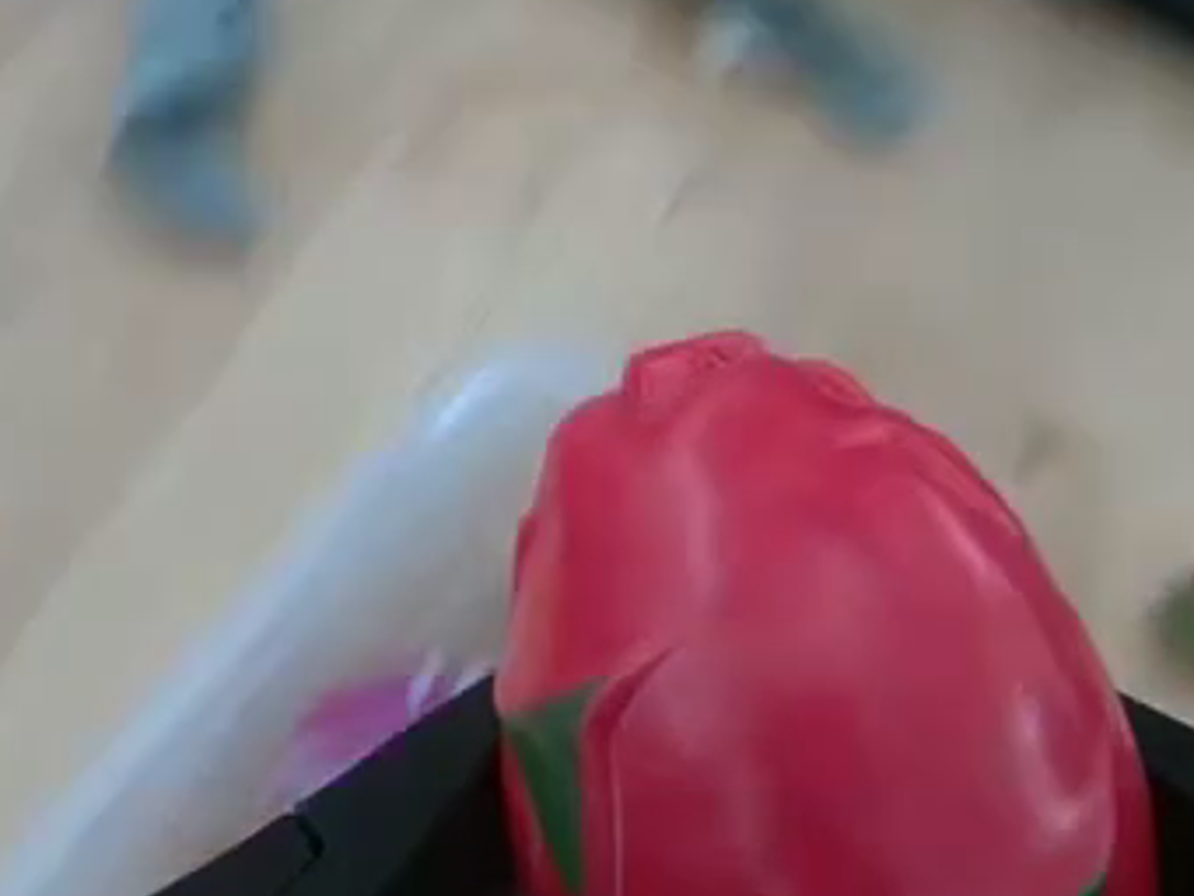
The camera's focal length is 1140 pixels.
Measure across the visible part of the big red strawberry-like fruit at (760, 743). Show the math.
Real span ≈ 4.3 cm
Edge pixels: (509, 743), (1129, 743)
Apparent span = 1129 − 509 = 620 px
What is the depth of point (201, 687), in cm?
24.0
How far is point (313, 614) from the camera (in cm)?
25.3
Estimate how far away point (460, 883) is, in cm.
7.6
